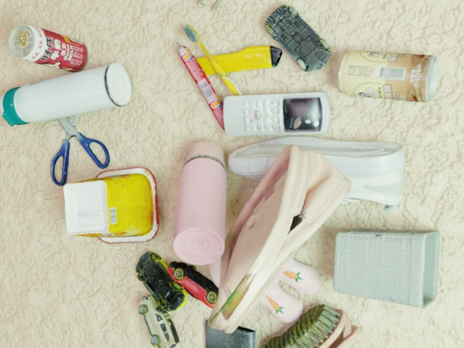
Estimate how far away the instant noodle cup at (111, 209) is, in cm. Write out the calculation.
Opposite edges: (64, 205), (157, 205)
Physical size across the view ≈ 14.0 cm
Apparent size = 157 − 64 = 93 px
Focal length ≈ 680 px
Distance = focal length × physical size ÷ apparent size = 680 × 14.0 ÷ 93 = 102.4 cm
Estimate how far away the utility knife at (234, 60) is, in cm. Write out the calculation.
Opposite edges: (198, 63), (282, 52)
Physical size across the view ≈ 12.2 cm
Apparent size = √((282 − 198)² + (63 − 52)²) = 85 px
Distance = focal length × physical size ÷ apparent size = 680 × 12.2 ÷ 85 = 97.6 cm
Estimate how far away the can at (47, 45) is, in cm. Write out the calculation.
Opposite edges: (9, 37), (87, 59)
Physical size across the view ≈ 12.6 cm
Apparent size = √((87 − 9)² + (59 − 37)²) = 81 px
Distance = focal length × physical size ÷ apparent size = 680 × 12.6 ÷ 81 = 105.8 cm
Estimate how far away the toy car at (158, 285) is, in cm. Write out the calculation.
Opposite edges: (141, 256), (180, 307)
Physical size across the view ≈ 9.7 cm
Apparent size = √((180 − 141)² + (307 − 256)²) = 64 px
Distance = focal length × physical size ÷ apparent size = 680 × 9.7 ÷ 64 = 103.1 cm
